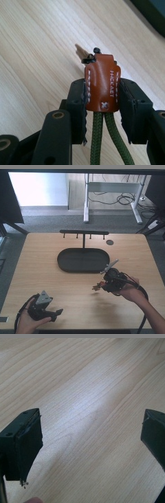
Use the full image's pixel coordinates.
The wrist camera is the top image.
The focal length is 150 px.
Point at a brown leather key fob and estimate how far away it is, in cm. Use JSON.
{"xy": [102, 85], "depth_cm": 9.6}
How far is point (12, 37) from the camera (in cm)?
20.9
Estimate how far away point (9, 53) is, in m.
0.207
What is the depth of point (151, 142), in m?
0.072
